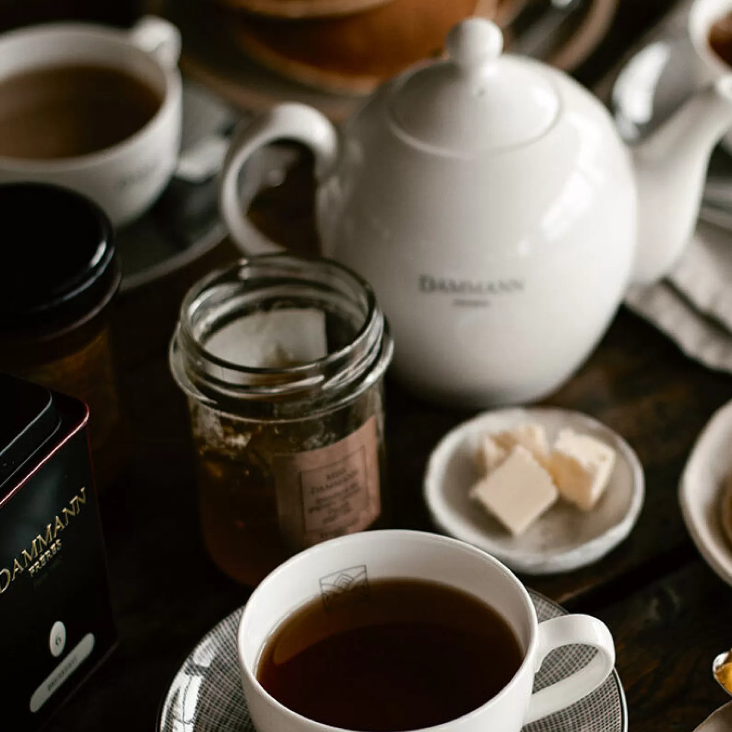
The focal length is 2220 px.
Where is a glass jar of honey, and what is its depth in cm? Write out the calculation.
Location: (284, 408)
Edges: (266, 575), (284, 256)
Size in pixels = sqrt((284 - 266)**2 + (575 - 256)**2) = 320 px
True size ~ 12.0 cm
Distance from the camera = focal length * true size / size in pixels = 2220 * 12.0 / 320 = 83.2 cm
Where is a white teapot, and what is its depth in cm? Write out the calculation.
Location: (497, 211)
Edges: (228, 224), (698, 202)
Size in pixels = sqrt((698 - 228)**2 + (224 - 202)**2) = 471 px
True size ~ 18.6 cm
Distance from the camera = focal length * true size / size in pixels = 2220 * 18.6 / 471 = 87.7 cm
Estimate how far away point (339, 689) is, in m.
0.763
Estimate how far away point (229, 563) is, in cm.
85.6
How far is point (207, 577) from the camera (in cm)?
86.4
